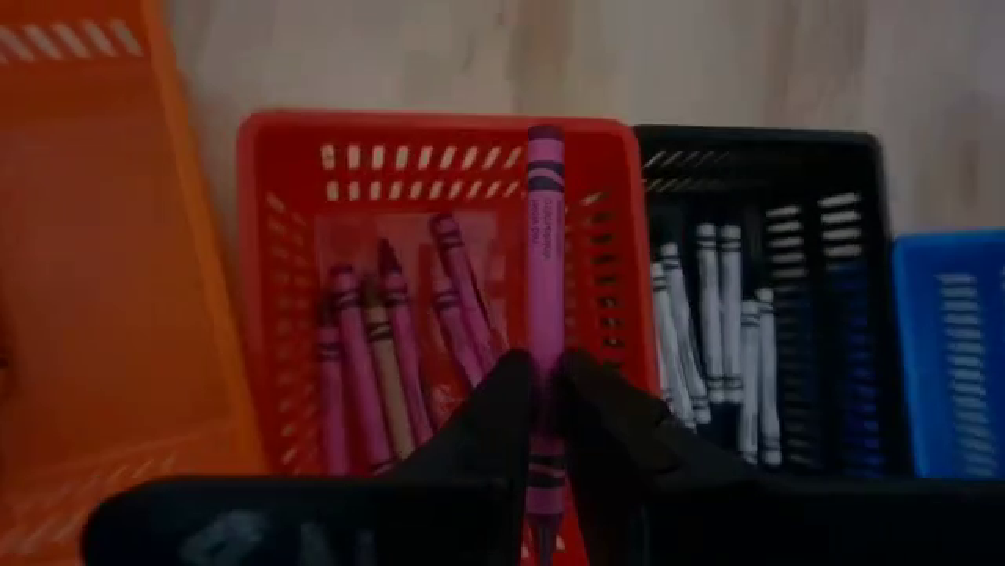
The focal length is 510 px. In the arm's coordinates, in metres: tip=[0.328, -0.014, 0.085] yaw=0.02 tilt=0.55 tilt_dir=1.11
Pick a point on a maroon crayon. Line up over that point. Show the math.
Maroon crayon: pixel (544, 236)
Spot straight below the gripper: (471, 368)
Offset right in the image ≈ -0.005 m (measured in the arm's xy plane; from this camera angle, the point appears right of the landing spot)
Offset up in the image ≈ 0.028 m
Image right, in the arm's axes = (cos(yaw), sin(yaw)) = (cos(0.02), sin(0.02)) = (1.000, 0.020)
Image up, in the arm's axes = (-sin(yaw), cos(yaw)) = (-0.020, 1.000)
Move = offset right · image right + offset up · image up = -0.005 · (1.000, 0.020) + 0.028 · (-0.020, 1.000) = (-0.006, 0.028) m
Goal = tip + move = (0.328, -0.014) + (-0.006, 0.028) = (0.322, 0.014) m
Length of the move = √((-0.006)² + 0.028²) = 0.029 m
Lined up to begin with (within 0.02 m)? 0.029 ≥ 0.02, so no
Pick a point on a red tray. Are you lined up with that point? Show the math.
Red tray: pixel (283, 173)
Spot straight below the gripper: (471, 368)
Offset right in the image ≈ -0.064 m
Offset up in the image ≈ 0.055 m
Image right, in the arm's axes = (cos(yaw), sin(yaw)) = (cos(0.02), sin(0.02)) = (1.000, 0.020)
Image up, in the arm's axes = (-sin(yaw), cos(yaw)) = (-0.020, 1.000)
Move = offset right · image right + offset up · image up = -0.064 · (1.000, 0.020) + 0.055 · (-0.020, 1.000) = (-0.065, 0.054) m
Goal = tip + move = (0.328, -0.014) + (-0.065, 0.054) = (0.263, 0.040) m
Length of the move = √((-0.065)² + 0.054²) = 0.085 m
Lined up (within 0.02 m)? 0.085 ≥ 0.02, so no
